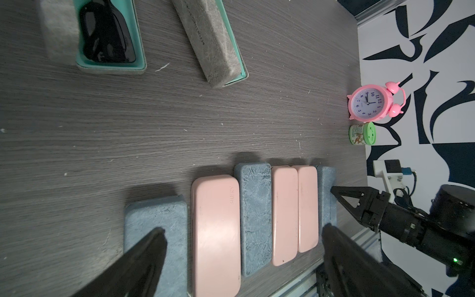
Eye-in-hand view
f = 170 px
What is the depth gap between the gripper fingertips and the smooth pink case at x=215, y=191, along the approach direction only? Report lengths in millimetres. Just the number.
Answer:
113
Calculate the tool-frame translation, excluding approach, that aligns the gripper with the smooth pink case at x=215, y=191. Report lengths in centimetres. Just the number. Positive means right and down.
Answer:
-3.4, 6.8
